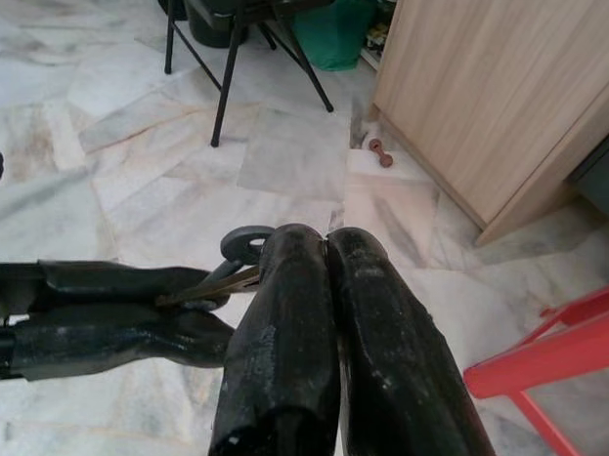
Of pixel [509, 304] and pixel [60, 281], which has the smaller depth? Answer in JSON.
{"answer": "pixel [60, 281]"}
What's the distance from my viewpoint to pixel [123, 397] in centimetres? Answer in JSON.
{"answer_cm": 80.4}
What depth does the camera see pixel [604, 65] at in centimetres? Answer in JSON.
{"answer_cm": 68.5}
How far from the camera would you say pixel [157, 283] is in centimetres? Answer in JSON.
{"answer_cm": 15.9}
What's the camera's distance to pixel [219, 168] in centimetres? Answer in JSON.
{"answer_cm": 117.2}
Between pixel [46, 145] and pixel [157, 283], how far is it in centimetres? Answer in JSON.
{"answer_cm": 123.8}
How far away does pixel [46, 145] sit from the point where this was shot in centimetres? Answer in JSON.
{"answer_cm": 115.0}
